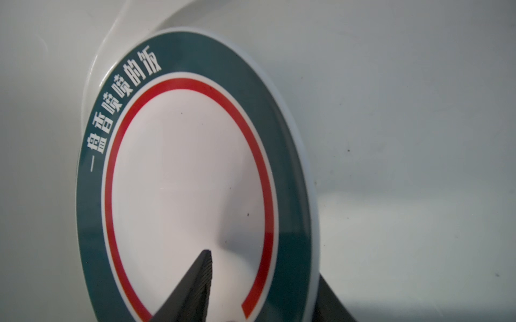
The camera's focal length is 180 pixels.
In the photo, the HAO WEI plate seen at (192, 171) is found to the left of the gripper.
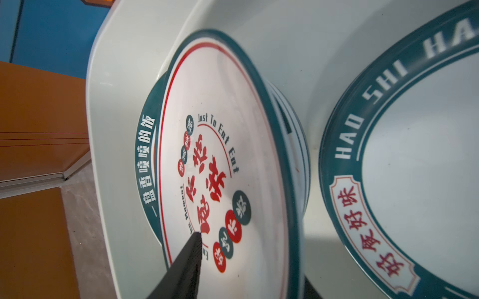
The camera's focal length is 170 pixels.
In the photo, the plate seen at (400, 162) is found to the right of the gripper.
